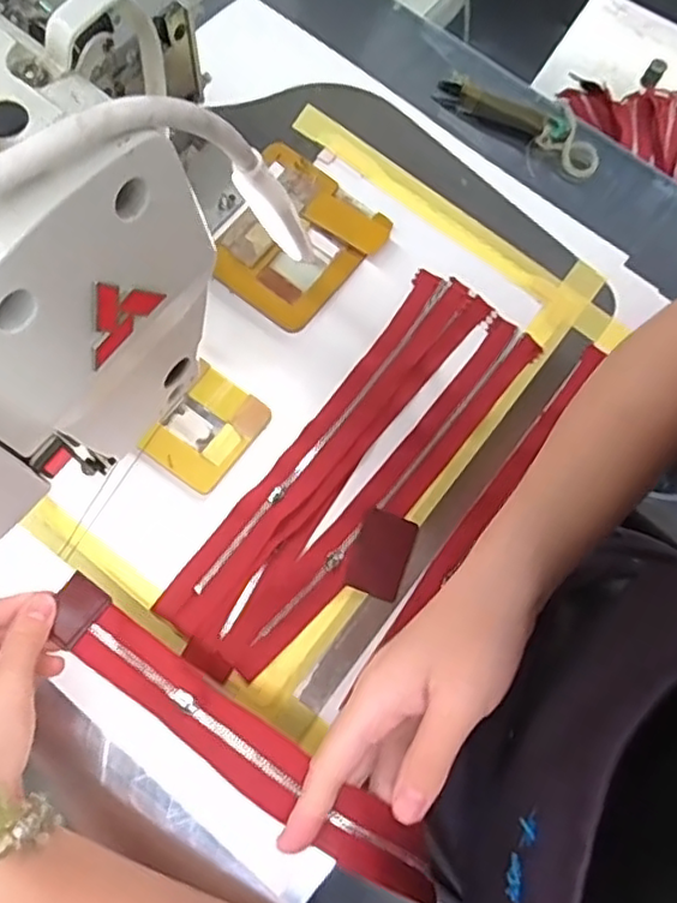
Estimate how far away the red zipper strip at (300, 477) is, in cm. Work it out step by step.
Opposite edges: (461, 283), (174, 626)
Actual size ≈ 29.0 cm
Size in pixels = √((461 - 174)² + (626 - 283)²) = 447 px
Focal length ≈ 690 px
Depth = focal length · actual size / size in pixels = 690 · 29.0 / 447 = 44.8 cm
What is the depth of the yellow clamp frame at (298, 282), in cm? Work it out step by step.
Opposite edges: (263, 150), (385, 244)
Actual size ≈ 10.9 cm
Size in pixels = √((385 - 263)² + (244 - 150)²) = 154 px
Depth = focal length · actual size / size in pixels = 690 · 10.9 / 154 = 48.8 cm
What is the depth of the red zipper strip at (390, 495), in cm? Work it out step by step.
Opposite edges: (537, 345), (217, 679)
Actual size ≈ 29.7 cm
Size in pixels = √((537 - 217)² + (679 - 345)²) = 463 px
Depth = focal length · actual size / size in pixels = 690 · 29.7 / 463 = 44.3 cm
